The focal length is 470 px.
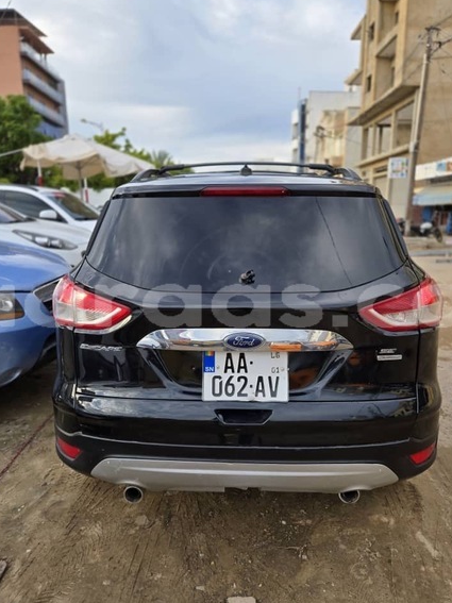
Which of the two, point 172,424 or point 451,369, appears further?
point 451,369

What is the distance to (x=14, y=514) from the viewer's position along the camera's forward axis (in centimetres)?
238

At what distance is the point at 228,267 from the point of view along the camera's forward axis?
1875 millimetres

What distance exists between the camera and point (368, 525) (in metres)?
2.31

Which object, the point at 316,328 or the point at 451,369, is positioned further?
the point at 451,369

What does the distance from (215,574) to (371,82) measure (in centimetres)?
3506

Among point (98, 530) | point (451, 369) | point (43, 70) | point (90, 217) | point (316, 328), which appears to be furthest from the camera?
point (43, 70)

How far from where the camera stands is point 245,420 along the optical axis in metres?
1.82

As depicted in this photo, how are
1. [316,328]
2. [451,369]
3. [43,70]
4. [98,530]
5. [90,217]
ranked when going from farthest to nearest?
[43,70] → [90,217] → [451,369] → [98,530] → [316,328]

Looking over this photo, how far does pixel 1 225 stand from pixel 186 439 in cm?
513

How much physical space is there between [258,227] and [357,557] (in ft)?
5.04

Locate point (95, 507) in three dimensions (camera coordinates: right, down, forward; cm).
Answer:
(-68, 107, 244)

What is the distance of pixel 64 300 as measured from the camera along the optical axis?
1.95 meters

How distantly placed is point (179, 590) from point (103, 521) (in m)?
0.59

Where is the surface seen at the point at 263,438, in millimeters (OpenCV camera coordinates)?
(145, 532, 1818)

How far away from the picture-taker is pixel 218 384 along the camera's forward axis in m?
1.82

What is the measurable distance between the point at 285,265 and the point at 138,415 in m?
0.83

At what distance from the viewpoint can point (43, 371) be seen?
14.1ft

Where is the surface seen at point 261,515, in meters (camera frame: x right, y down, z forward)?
(0.18, 1.09, 2.39)

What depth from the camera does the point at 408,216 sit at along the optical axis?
19904 millimetres

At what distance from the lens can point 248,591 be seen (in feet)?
6.31

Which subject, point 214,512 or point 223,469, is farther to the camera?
point 214,512

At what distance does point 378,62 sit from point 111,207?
34.2 metres
